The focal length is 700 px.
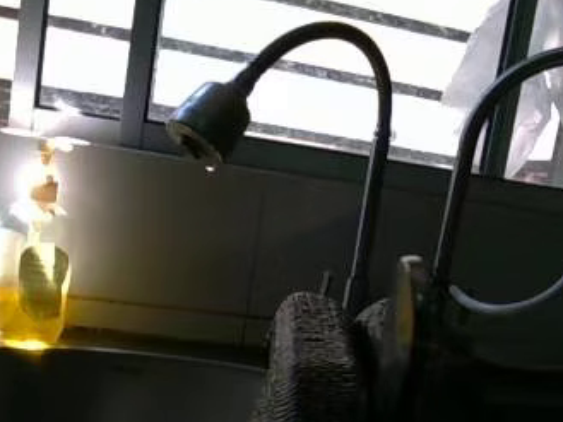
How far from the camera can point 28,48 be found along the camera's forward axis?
75.6 cm

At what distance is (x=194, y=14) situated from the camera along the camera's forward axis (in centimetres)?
80.5

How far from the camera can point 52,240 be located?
639mm

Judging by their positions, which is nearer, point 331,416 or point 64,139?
point 331,416

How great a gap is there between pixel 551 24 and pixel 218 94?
1.948ft

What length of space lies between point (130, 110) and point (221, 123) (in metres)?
0.304

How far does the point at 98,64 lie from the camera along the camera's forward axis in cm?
77.6

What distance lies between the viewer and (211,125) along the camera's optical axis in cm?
48.0

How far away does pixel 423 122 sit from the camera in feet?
2.886

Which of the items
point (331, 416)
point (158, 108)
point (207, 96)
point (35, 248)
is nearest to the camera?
point (331, 416)

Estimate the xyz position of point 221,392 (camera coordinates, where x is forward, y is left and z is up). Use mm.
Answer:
(668, 58, -178)

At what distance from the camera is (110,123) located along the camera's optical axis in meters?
0.756

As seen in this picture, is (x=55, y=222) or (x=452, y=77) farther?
(x=452, y=77)

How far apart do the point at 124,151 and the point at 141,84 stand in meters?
0.097

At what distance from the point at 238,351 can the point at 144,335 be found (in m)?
0.099

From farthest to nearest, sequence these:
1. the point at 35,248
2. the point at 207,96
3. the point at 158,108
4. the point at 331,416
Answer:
the point at 158,108, the point at 35,248, the point at 207,96, the point at 331,416

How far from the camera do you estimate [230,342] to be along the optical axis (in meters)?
0.736

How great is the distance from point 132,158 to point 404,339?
2.138 ft

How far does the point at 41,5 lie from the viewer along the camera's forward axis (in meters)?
0.754

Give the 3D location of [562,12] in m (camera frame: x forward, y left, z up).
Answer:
(0.907, -0.361, 0.254)

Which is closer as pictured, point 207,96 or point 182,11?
point 207,96

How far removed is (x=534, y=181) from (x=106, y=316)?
553 mm

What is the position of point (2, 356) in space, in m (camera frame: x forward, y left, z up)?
(0.623, 0.253, -0.133)
